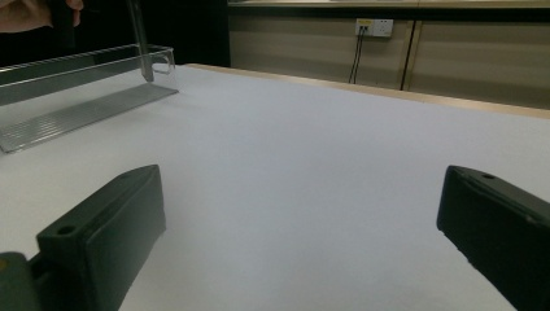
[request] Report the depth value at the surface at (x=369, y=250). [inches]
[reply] 7.5 in, roughly.
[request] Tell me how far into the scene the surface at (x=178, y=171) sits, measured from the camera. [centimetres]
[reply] 28.0 cm, roughly.
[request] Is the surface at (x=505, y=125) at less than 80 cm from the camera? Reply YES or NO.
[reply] YES
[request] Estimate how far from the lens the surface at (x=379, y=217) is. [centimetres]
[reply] Looks like 21.7 cm.
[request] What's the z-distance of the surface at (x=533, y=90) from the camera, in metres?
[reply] It's roughly 1.268 m from the lens.
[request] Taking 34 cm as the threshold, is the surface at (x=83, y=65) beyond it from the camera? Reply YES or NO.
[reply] YES
